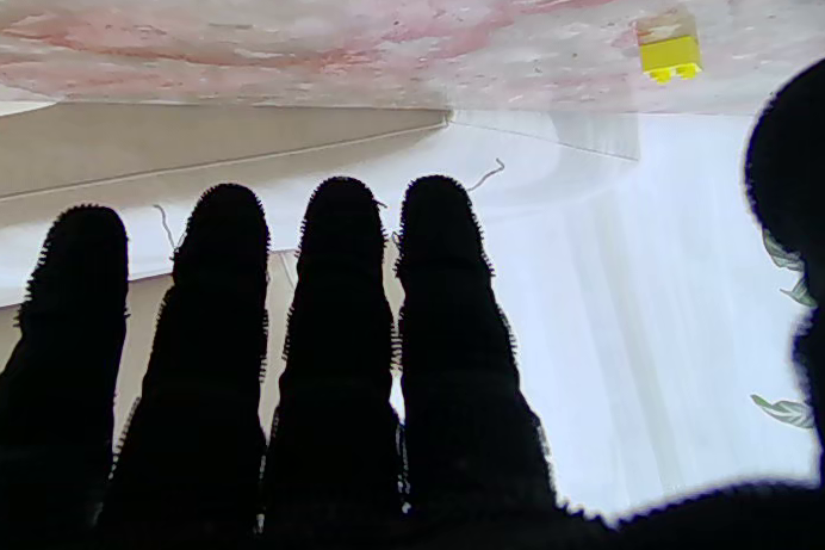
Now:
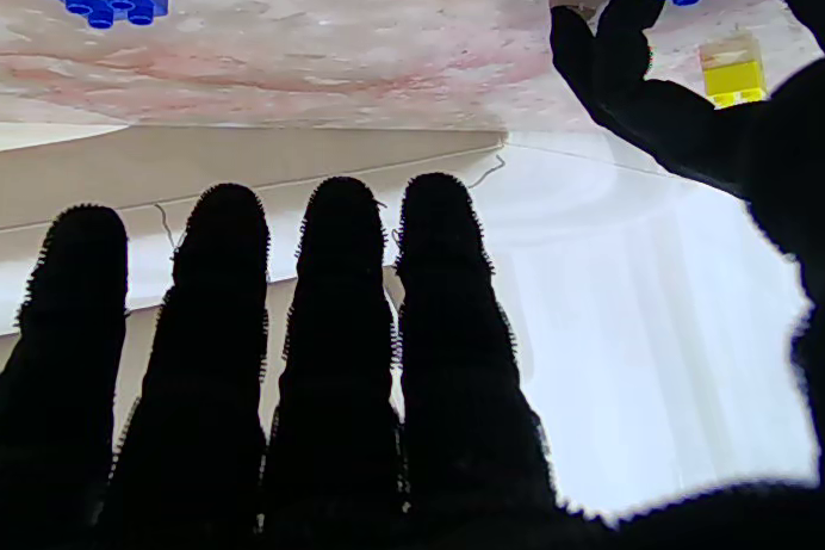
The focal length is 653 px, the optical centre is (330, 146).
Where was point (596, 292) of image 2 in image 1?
[541, 272]
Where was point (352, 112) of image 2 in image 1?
[289, 89]
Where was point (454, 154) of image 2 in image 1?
[398, 132]
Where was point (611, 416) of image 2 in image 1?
[554, 394]
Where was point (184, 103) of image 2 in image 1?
[109, 78]
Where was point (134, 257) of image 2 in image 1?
hidden
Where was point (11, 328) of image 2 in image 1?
out of view
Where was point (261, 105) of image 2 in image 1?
[193, 81]
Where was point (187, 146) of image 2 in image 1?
[118, 124]
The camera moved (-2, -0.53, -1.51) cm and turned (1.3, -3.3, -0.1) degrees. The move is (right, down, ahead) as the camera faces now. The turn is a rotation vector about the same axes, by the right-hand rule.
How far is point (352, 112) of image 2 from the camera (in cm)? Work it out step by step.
In image 1: (289, 89)
Lens distortion: small
Without the rotation = (289, 89) rotated by (-1.3, 3.3, 0.1) degrees = (327, 104)
Parallax in x = 327 - 352 = -25 px
Pixels from centre = 327 - 330 = -3 px
Depth = (focal length * move right - pixels from centre * move ahead) / parallax = (653 * (-2) - (-3) * (-1.51)) / (-25) = (-1306 - 4.53) / (-25) = -1310.53 / (-25) = 52.4 cm
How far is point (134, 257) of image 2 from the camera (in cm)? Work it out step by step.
In image 1: hidden, so can't triangulate
Depth ~ 50.7 cm
